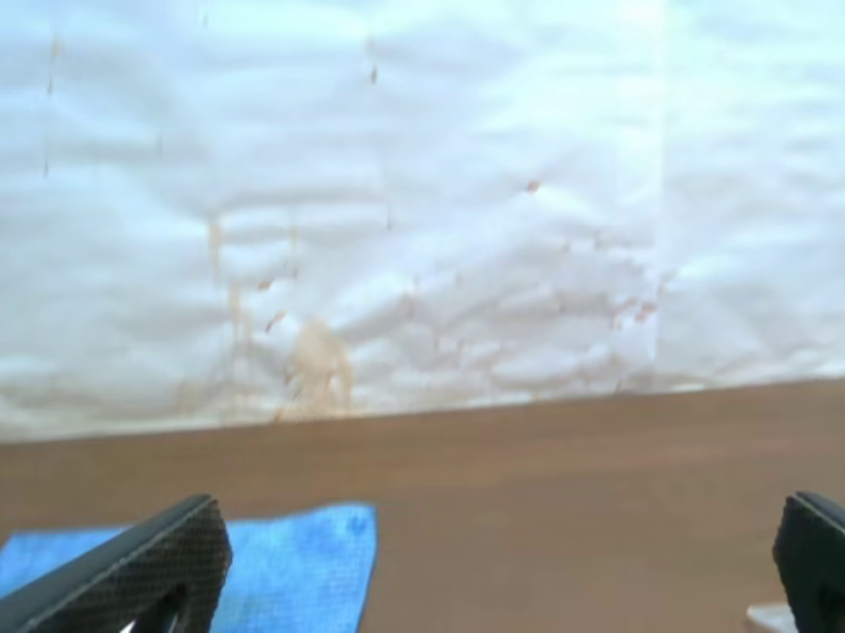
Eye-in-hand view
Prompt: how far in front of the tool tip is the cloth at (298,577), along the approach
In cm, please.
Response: ~20 cm

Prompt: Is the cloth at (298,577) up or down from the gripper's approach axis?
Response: down

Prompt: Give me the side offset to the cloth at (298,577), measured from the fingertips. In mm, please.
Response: left 150 mm

